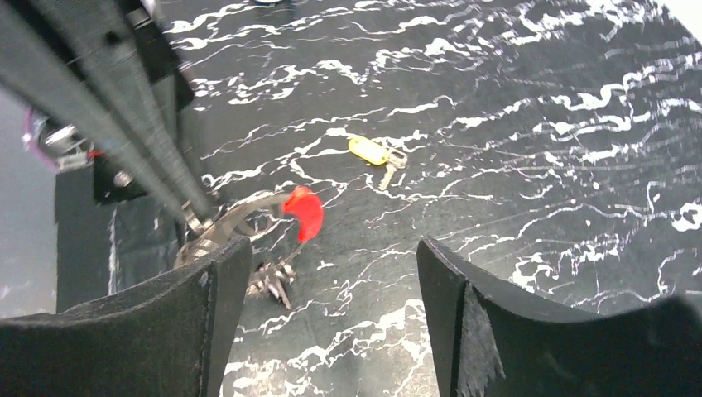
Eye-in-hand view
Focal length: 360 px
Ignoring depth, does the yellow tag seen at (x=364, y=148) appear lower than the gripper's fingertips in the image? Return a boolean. False.
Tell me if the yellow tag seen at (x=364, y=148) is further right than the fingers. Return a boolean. True
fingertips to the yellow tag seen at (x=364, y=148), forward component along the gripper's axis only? 22.7 cm.
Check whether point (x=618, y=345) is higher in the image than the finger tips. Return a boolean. False.
